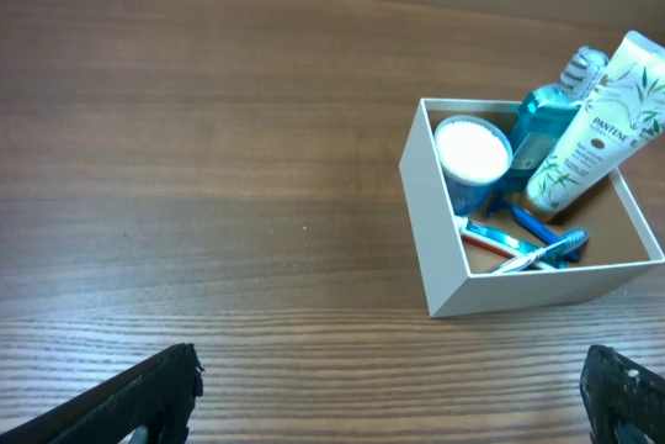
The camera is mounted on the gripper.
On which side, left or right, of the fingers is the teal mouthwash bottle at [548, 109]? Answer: Confirmed: right.
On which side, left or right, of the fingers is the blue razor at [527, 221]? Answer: Confirmed: right.
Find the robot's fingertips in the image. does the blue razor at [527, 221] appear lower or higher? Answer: The blue razor at [527, 221] is higher in the image.
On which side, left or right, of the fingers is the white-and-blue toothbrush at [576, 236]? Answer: Confirmed: right.
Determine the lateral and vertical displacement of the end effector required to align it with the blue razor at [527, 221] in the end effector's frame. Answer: To line the gripper up with the blue razor at [527, 221] in its own frame, it should move 15.0 centimeters right and 12.0 centimeters down.
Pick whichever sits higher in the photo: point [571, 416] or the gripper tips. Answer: The gripper tips are higher in the photo.
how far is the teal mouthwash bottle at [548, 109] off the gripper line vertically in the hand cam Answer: 0.5 centimeters up in the wrist view.
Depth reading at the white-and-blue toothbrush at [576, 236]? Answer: 41.6 centimeters.
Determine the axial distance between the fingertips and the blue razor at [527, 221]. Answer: The blue razor at [527, 221]: 32.6 centimeters.
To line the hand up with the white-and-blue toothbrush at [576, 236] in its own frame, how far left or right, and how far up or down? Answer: Move the gripper 19.3 centimeters right and 12.3 centimeters down.
